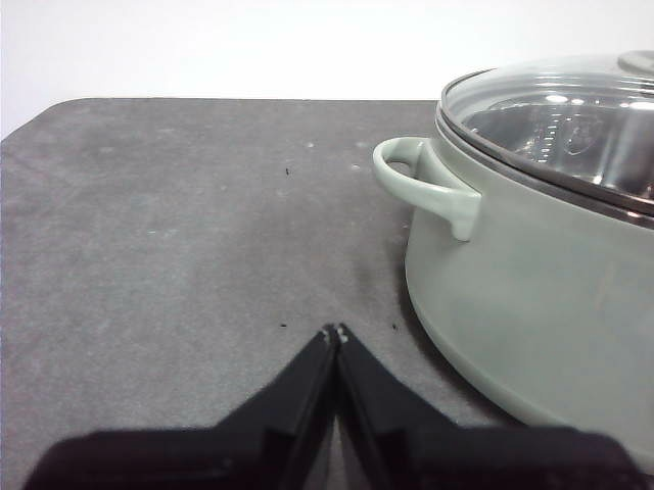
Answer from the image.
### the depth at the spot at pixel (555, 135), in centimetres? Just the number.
33.2

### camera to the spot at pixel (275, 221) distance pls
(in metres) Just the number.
0.417

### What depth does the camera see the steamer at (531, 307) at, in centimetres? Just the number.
19.9

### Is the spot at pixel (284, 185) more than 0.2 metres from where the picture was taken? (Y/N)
Y

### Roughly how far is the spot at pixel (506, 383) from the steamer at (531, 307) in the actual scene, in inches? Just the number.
1.9

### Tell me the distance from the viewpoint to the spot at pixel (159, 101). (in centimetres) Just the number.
71.4

